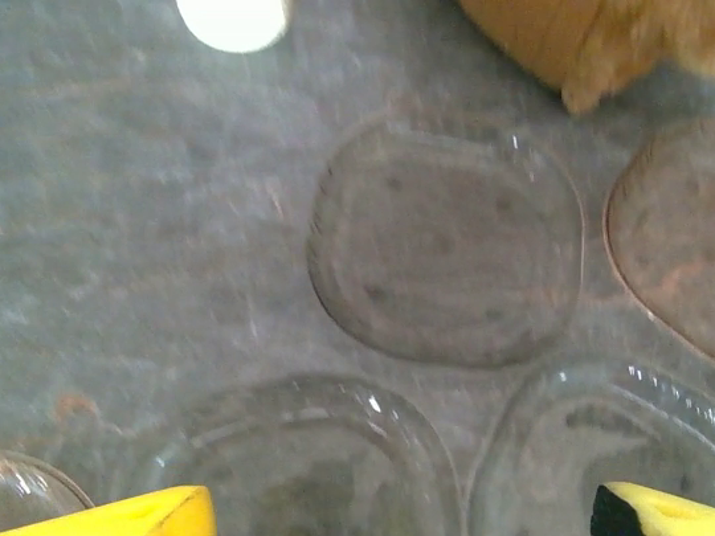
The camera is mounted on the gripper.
Q1. The brown plush toy near (587, 46) — left of the gripper or not? Yes or no?
A1. no

Q2. Must the jaws be moved left so they line up with the clearer plate near (587, 424)? Yes or no?
A2. no

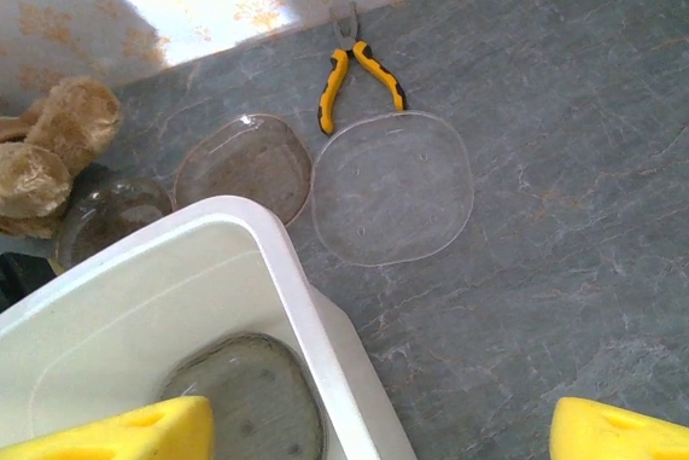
Q3. The brown soft toy near (47, 167) — left of the gripper or not? Yes or no?
A3. yes

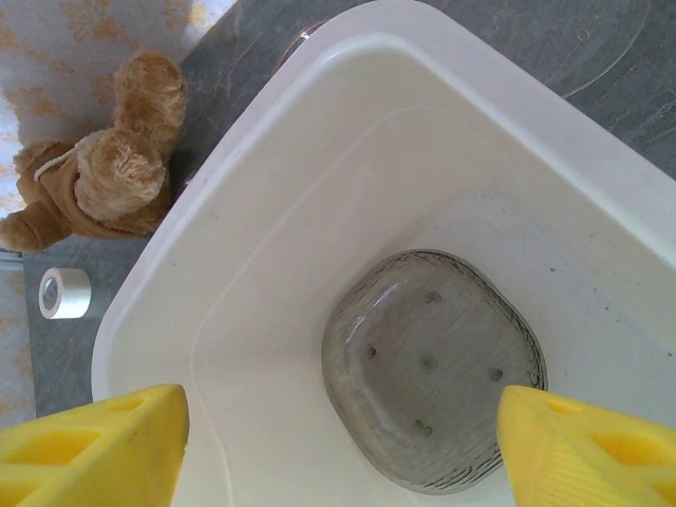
Q4. The tan plush toy near (101, 185) — left of the gripper or not? Yes or no?
A4. yes

